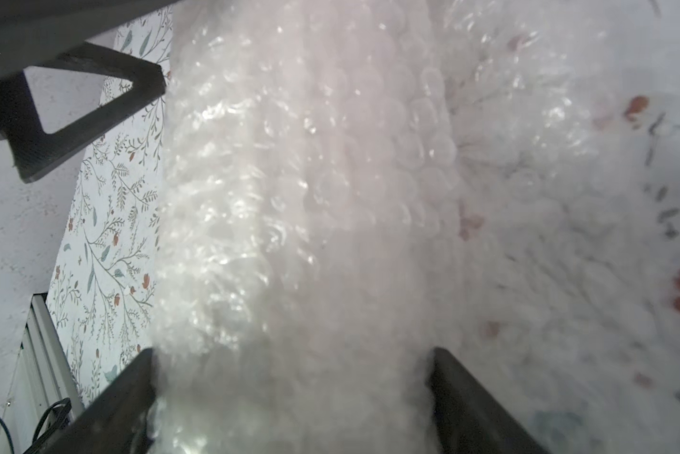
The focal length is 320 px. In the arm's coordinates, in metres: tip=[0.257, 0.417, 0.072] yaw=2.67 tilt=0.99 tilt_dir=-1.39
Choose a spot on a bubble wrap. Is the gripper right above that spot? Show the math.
Bubble wrap: pixel (265, 277)
Where the gripper would land: (384, 345)
Error right in the image ≈ 0.013 m, ignoring height (the point only appears left of the landing spot because of the viewpoint)
Error up in the image ≈ 0.025 m
Image right, in the arm's axes = (cos(yaw), sin(yaw)) = (cos(2.67), sin(2.67)) = (-0.891, 0.454)
Image up, in the arm's axes = (-sin(yaw), cos(yaw)) = (-0.454, -0.891)
Move = error right * image right + error up * image up = 0.013 * (-0.891, 0.454) + 0.025 * (-0.454, -0.891) = (-0.023, -0.016) m
Target = tip + move = (0.257, 0.417) + (-0.023, -0.016) = (0.234, 0.401) m
Length of the move = sqrt((-0.023)^2 + (-0.016)^2) = 0.028 m
Lined up (within 0.02 m)? 0.028 >= 0.02, so no
